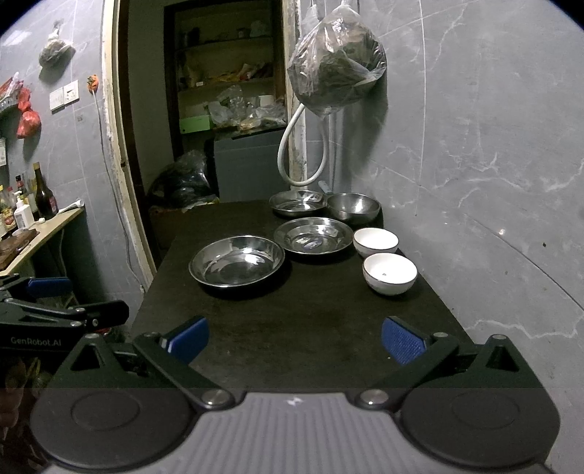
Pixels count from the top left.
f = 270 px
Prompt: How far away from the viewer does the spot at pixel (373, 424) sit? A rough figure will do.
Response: about 4 cm

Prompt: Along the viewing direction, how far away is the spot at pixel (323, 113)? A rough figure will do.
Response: about 65 cm

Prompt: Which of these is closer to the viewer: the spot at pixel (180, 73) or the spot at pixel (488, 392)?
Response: the spot at pixel (488, 392)

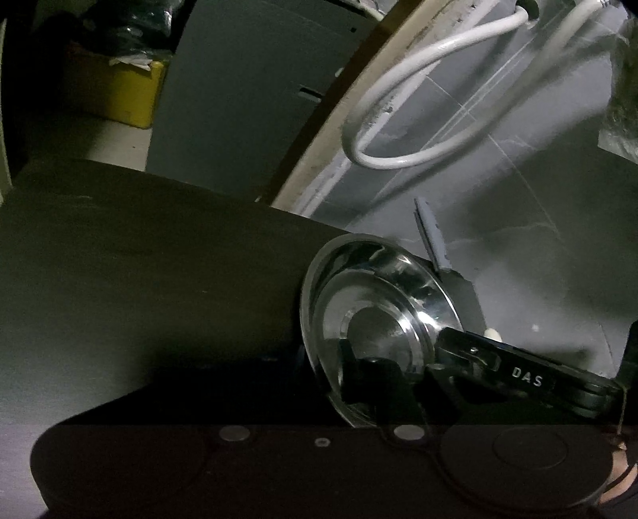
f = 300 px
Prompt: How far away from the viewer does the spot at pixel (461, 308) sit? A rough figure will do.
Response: about 31 cm

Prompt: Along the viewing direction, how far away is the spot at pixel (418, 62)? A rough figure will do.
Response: about 24 cm

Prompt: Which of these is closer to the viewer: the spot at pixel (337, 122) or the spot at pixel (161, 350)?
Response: the spot at pixel (161, 350)

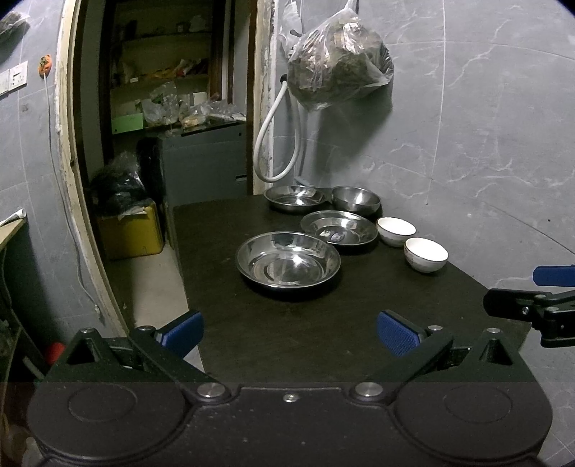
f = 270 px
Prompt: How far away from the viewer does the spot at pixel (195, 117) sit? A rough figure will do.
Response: about 130 cm

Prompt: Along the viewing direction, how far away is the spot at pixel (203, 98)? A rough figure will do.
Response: about 182 cm

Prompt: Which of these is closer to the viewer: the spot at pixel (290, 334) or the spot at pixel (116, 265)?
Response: the spot at pixel (290, 334)

